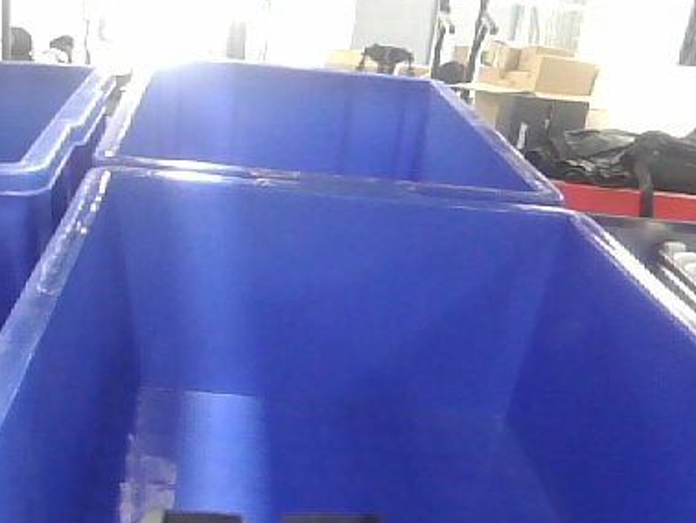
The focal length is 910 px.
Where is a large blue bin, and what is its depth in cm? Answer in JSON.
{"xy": [238, 118], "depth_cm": 104.6}
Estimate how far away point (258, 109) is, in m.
1.042
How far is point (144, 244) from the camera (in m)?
0.631
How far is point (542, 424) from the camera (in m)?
0.623
